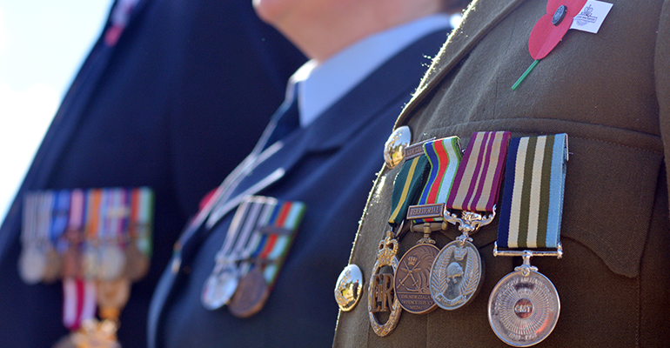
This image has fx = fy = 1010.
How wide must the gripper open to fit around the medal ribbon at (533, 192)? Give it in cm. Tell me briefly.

Best guess: 3 cm.

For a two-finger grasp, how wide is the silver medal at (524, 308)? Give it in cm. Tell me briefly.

Maybe 4 cm.

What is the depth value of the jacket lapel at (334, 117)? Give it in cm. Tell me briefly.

89 cm from the camera.

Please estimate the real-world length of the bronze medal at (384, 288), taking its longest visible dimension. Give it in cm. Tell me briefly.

About 6 cm, I think.

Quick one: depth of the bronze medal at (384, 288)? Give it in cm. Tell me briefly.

Estimated at 55 cm.

